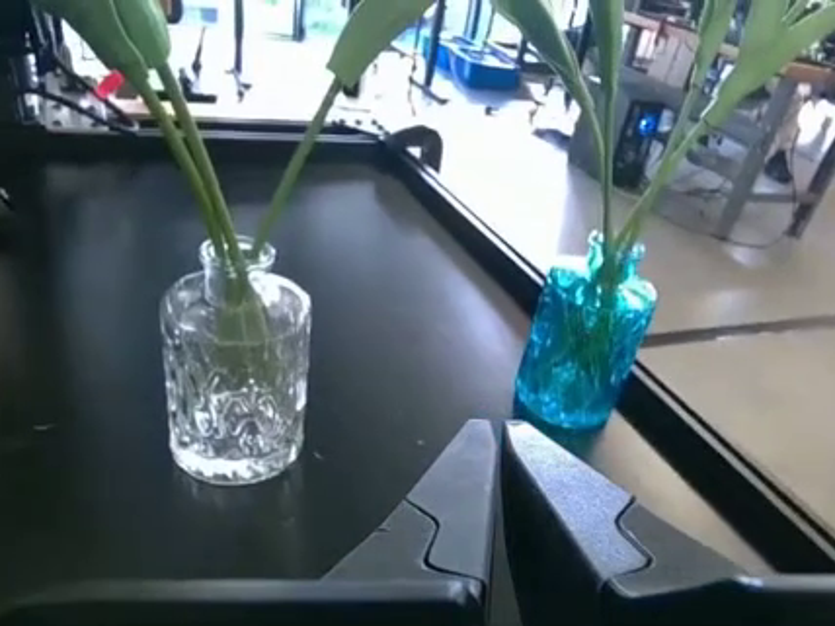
The span of the small blue vase along its longest direction is 94 mm.
The breadth of the small blue vase is about 59 mm.
